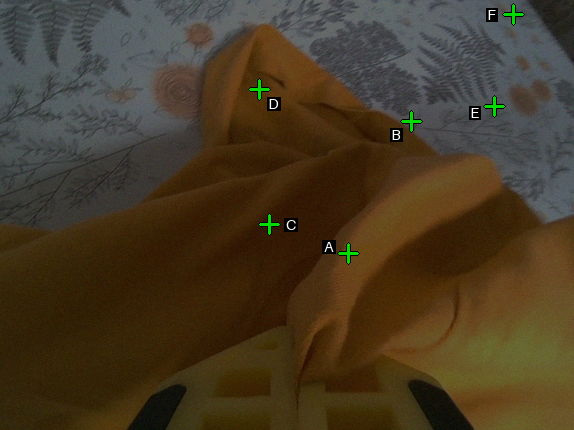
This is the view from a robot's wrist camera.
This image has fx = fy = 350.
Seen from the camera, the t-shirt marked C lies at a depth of 8in.
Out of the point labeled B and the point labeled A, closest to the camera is the point labeled A.
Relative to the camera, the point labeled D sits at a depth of 10in.
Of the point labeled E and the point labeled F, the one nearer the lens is the point labeled E.
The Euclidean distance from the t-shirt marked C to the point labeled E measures 12in.
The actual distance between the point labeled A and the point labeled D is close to 8in.
